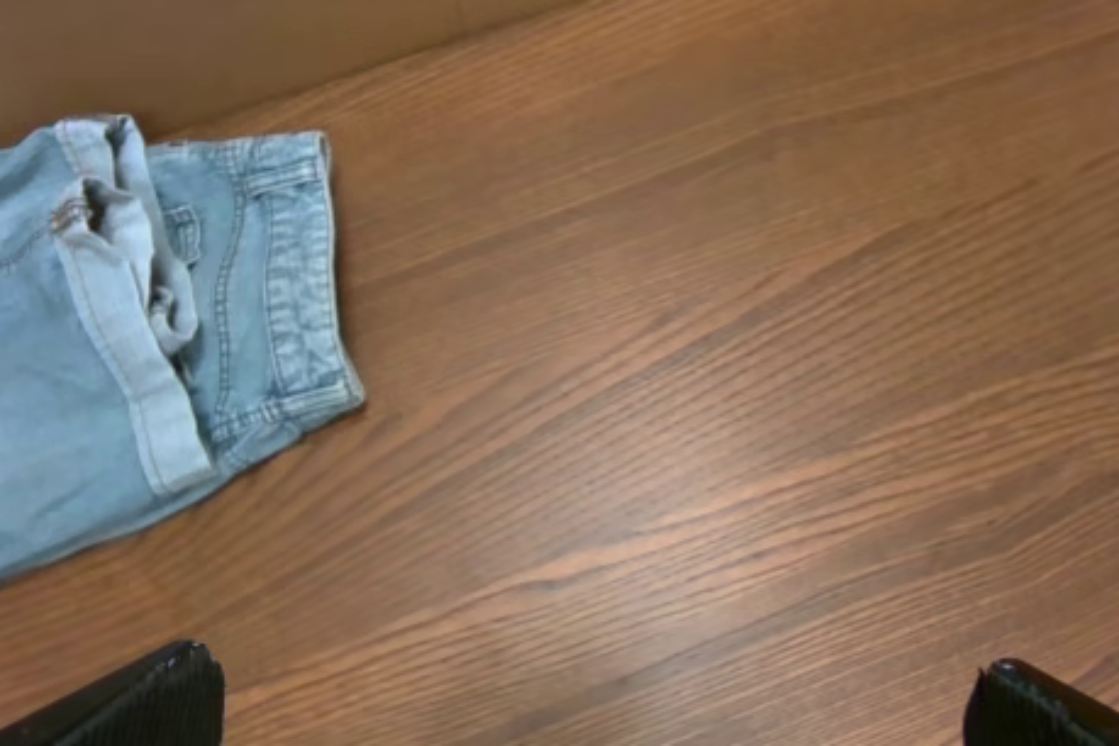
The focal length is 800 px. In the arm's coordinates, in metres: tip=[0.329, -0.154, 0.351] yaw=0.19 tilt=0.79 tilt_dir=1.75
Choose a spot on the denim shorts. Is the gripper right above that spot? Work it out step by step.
Denim shorts: at (79, 344)
Going straight down, the gripper lands at: (587, 683)
Error right in the image ~ -0.278 m
Error up in the image ~ 0.169 m
Image right, in the arm's axes = (cos(yaw), sin(yaw)) = (cos(0.19), sin(0.19)) = (0.982, 0.189)
Image up, in the arm's axes = (-sin(yaw), cos(yaw)) = (-0.189, 0.982)
Move = error right * image right + error up * image up = -0.278 * (0.982, 0.189) + 0.169 * (-0.189, 0.982) = (-0.305, 0.113) m
Target = tip + move = (0.329, -0.154) + (-0.305, 0.113) = (0.024, -0.041) m
Length of the move = sqrt((-0.305)**2 + 0.113**2) = 0.325 m
Lined up (within 0.02 m)? 0.325 >= 0.02, so no
